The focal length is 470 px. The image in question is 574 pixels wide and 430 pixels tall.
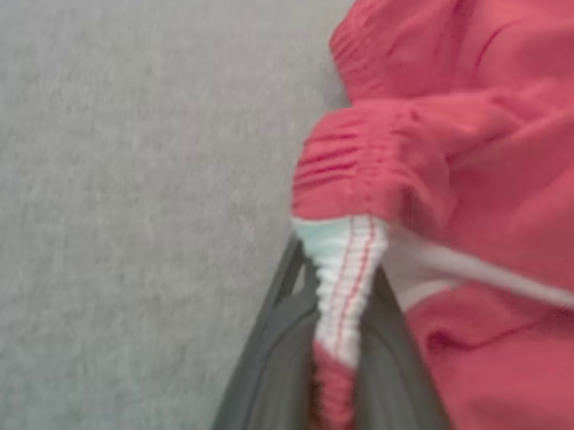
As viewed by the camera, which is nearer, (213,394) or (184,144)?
(213,394)

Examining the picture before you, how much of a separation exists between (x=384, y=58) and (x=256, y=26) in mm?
80

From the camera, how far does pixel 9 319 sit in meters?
0.105

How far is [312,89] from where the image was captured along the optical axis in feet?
0.594

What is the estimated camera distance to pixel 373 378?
0.220ft

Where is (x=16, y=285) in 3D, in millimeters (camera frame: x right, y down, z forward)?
(-60, 16, 110)

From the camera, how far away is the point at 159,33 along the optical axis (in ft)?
0.642

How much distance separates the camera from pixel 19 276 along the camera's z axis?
112mm

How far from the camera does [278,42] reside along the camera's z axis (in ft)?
0.672

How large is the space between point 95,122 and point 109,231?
0.045 meters

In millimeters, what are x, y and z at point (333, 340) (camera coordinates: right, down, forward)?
(7, 19, 72)

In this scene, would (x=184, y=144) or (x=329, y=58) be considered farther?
(x=329, y=58)

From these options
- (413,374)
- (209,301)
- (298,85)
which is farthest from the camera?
(298,85)

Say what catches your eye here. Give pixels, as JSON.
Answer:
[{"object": "white-and-red elastic", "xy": [343, 281]}]

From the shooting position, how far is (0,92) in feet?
0.505

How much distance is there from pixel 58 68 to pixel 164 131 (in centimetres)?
5.0

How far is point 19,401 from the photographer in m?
0.095
